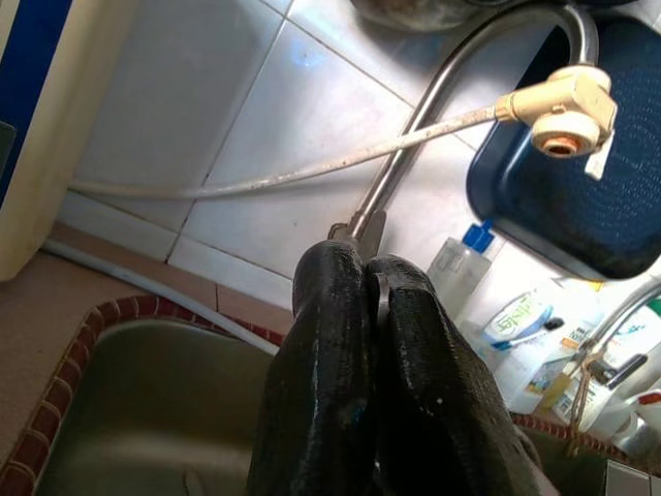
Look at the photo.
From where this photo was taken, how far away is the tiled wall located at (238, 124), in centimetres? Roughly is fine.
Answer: 41
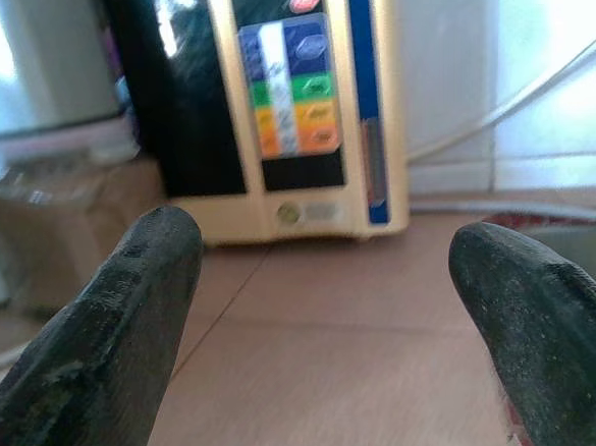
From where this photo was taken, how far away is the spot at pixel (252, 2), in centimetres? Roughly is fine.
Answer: 30
